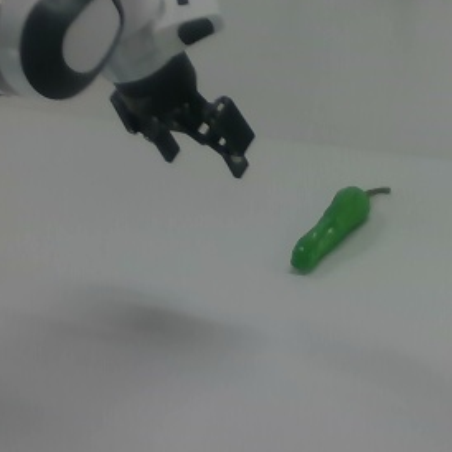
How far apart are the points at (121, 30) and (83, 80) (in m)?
0.08
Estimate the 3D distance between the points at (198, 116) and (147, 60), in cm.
9.3
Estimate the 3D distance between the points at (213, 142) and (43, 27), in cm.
25.9
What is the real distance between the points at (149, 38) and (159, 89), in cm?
6.0
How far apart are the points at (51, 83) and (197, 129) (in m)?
0.22
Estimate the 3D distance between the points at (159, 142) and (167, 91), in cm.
13.2
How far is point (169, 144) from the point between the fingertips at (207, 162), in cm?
4.7
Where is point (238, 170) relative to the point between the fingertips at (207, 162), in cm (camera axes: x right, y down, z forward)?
3.4, 0.9, -3.6
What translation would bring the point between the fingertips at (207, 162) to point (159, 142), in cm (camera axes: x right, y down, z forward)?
-5.0, -2.1, -0.2
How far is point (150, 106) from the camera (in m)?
0.94
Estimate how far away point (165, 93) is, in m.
0.93
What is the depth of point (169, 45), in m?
0.90
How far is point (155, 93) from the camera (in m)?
0.93
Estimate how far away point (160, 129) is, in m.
1.05
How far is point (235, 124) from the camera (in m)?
0.96
